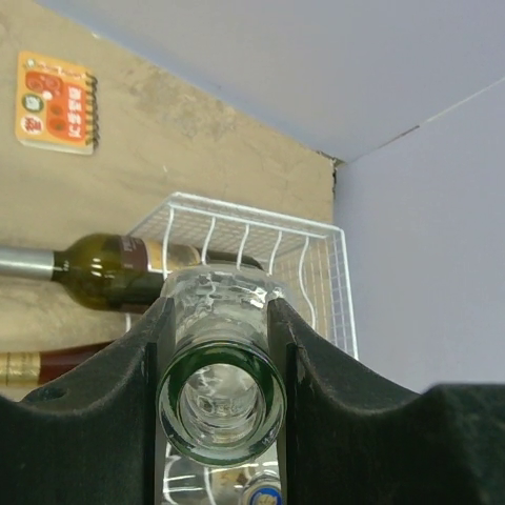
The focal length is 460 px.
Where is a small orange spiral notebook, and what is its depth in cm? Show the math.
Position in the image: (56, 116)
Opposite edges: (16, 100), (94, 105)
Span in pixels = sqrt((94 - 16)^2 + (105 - 100)^2) = 78 px
Real span ≈ 8.2 cm
Depth = focal length * real span / span in pixels = 460 * 8.2 / 78 = 48.4 cm
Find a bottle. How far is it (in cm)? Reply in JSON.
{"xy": [105, 268], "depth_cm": 40.9}
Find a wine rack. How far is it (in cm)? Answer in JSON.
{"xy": [298, 246], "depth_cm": 51.7}
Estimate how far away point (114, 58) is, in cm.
56.6
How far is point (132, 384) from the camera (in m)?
0.082
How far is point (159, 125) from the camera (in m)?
0.577
